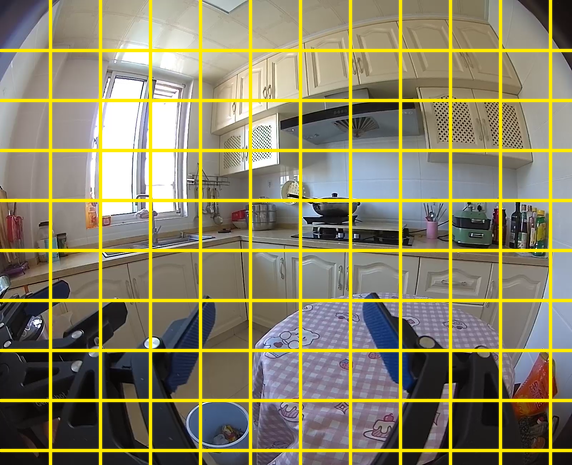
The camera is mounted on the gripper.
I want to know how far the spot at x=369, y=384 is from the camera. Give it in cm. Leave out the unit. 29.0
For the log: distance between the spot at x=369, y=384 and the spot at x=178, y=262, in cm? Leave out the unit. 119.0
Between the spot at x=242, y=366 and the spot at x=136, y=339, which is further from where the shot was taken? spot at x=242, y=366
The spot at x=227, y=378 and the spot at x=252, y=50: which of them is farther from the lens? spot at x=252, y=50
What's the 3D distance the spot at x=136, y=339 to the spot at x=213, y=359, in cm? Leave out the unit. 53.8
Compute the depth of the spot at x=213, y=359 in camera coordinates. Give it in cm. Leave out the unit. 126.2
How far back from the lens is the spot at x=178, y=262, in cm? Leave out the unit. 118.0
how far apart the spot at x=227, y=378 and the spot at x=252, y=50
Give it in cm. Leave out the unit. 240.0
